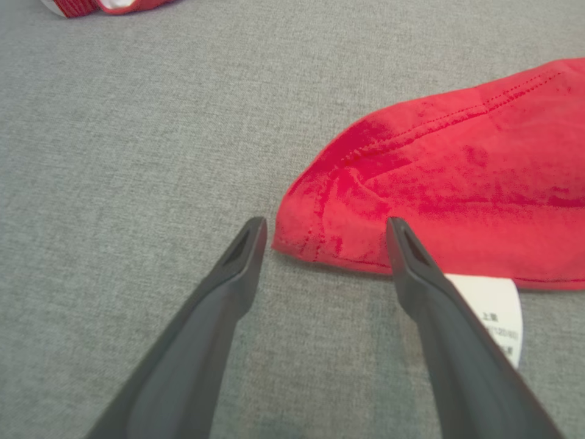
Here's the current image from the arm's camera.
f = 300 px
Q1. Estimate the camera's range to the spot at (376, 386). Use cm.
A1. 10.3

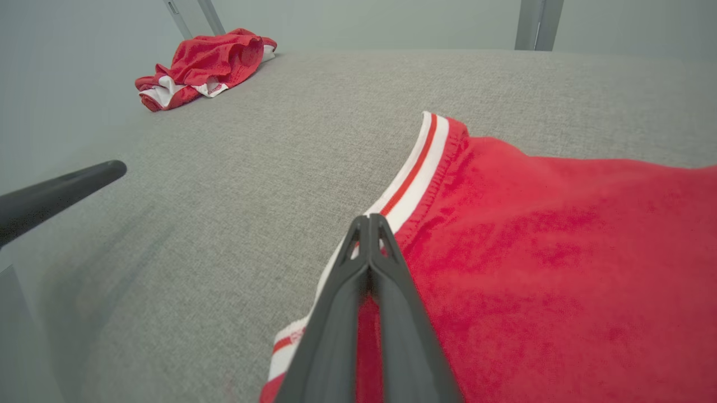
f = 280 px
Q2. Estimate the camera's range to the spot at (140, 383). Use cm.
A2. 14.0

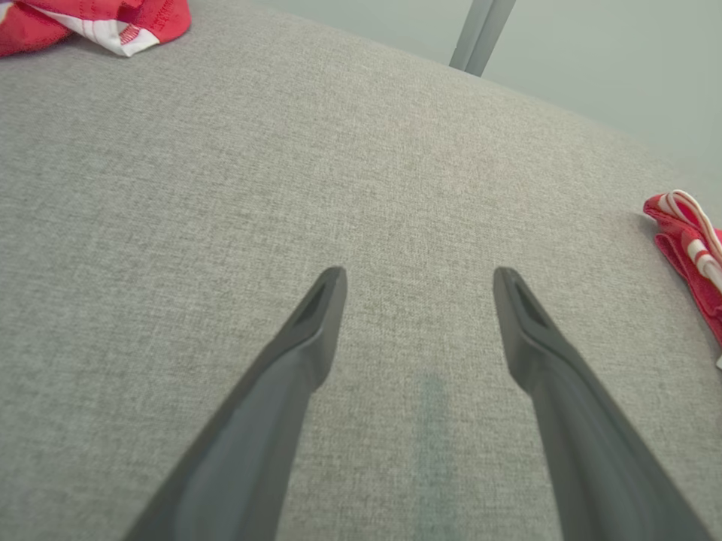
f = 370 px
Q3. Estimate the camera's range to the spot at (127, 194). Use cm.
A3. 15.3

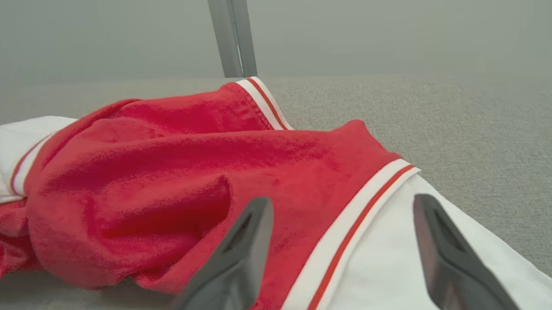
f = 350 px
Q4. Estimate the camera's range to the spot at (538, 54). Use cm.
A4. 69.0

